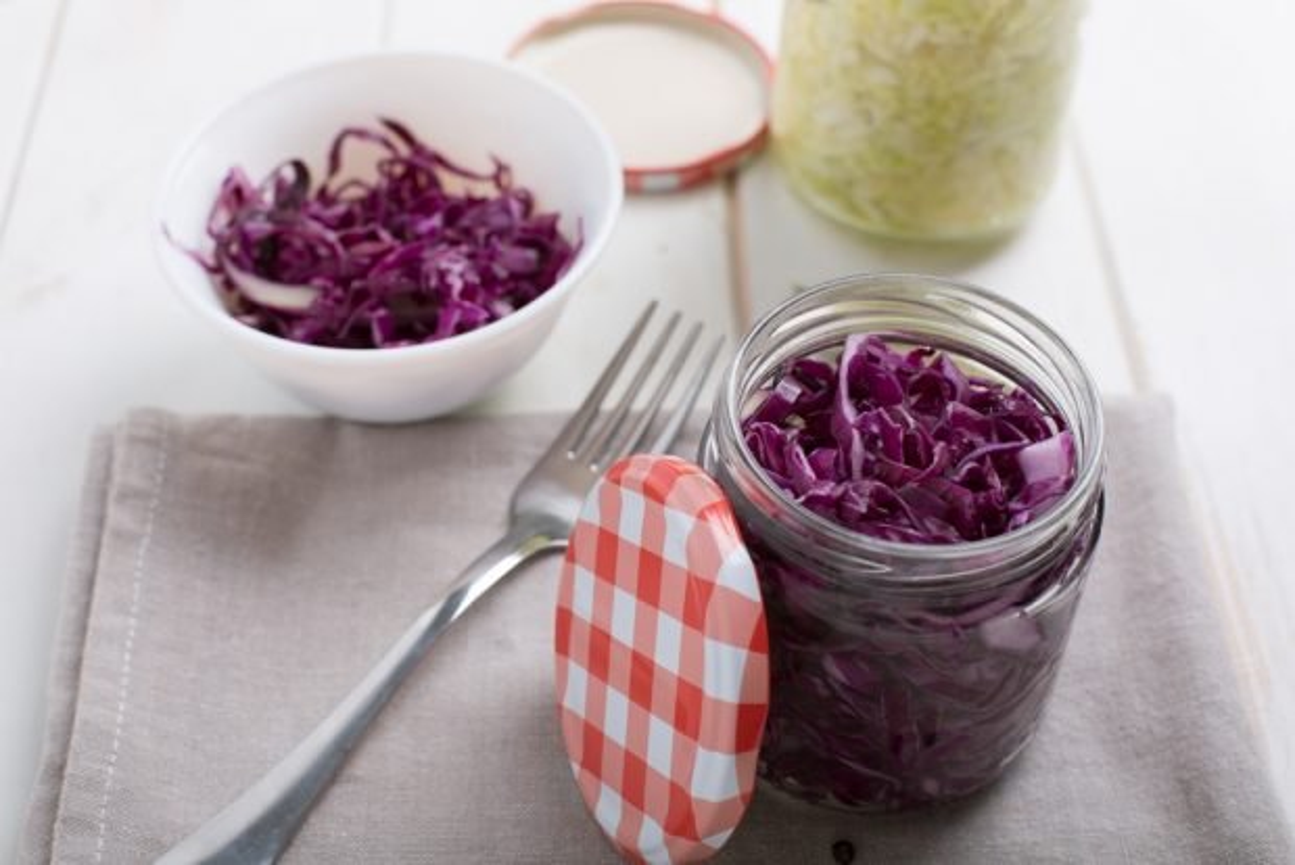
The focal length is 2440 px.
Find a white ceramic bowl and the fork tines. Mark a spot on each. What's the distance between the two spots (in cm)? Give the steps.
White ceramic bowl: at (450, 128), depth ≈ 66.9 cm
Fork tines: at (623, 414), depth ≈ 60.3 cm
Offset in the image plane ≈ 9.3 cm
Depth offset = 66.9 − 60.3 = 6.6 cm
Total distance = √(offset in the image plane² + depth offset²) = √(9.3² + 6.6²) = 11.4 cm
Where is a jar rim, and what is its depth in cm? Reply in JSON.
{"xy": [905, 548], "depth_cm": 48.5}
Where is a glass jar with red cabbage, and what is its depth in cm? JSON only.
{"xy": [907, 529], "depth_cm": 49.9}
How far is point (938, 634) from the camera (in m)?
0.497
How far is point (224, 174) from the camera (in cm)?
64.1
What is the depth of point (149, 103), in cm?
73.0
